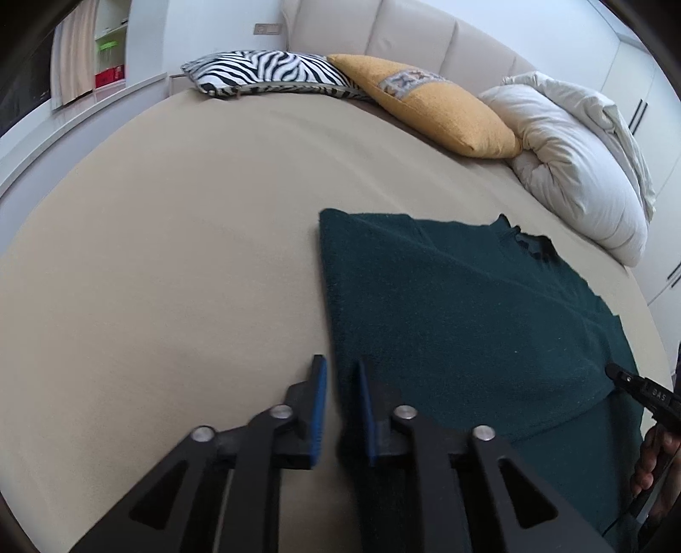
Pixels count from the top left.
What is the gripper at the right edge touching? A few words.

a dark green garment

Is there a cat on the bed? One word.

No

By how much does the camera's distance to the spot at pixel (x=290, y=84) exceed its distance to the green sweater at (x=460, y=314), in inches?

Around 8.6 in deeper.

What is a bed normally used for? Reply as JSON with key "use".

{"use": "sleeping"}

